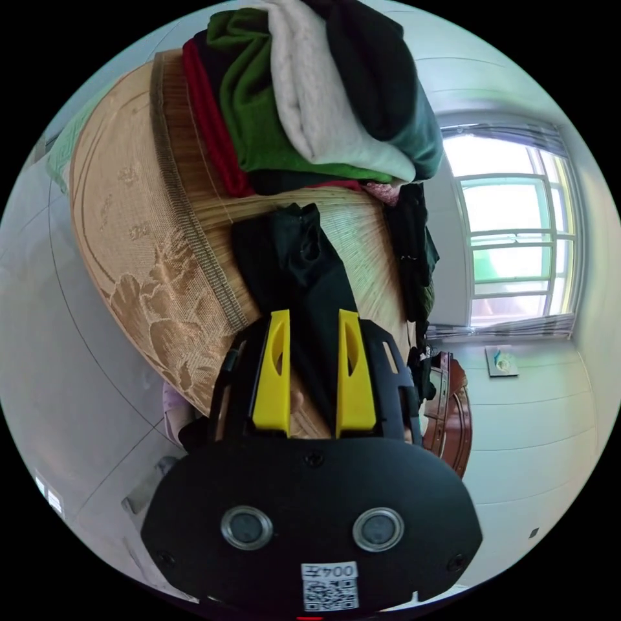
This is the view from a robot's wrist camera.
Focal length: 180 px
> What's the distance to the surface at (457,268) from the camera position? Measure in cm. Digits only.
200
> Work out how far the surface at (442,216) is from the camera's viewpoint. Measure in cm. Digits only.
178
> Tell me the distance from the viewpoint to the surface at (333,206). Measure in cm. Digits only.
37
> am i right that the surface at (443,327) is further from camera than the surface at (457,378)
Yep.
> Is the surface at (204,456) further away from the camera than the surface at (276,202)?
Nope.
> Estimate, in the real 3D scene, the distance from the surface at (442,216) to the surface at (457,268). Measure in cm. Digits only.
74
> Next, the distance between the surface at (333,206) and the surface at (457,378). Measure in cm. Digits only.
264
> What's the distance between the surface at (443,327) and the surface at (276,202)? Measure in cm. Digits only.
300
